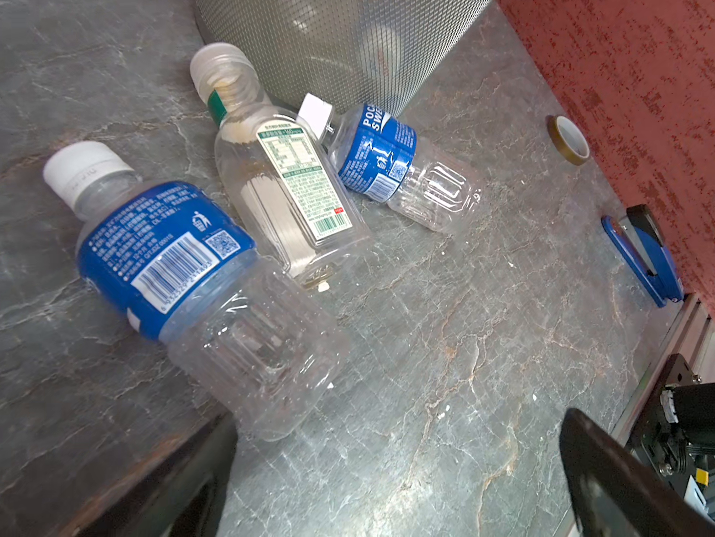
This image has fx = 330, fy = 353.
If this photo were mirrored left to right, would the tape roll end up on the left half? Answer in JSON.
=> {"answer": "yes"}
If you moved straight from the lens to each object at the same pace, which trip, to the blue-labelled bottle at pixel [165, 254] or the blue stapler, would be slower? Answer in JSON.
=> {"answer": "the blue stapler"}
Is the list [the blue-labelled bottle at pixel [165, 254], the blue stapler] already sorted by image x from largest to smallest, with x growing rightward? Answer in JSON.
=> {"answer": "no"}
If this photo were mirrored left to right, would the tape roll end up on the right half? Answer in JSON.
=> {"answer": "no"}
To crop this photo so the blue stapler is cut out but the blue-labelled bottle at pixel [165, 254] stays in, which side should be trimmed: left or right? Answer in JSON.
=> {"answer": "right"}
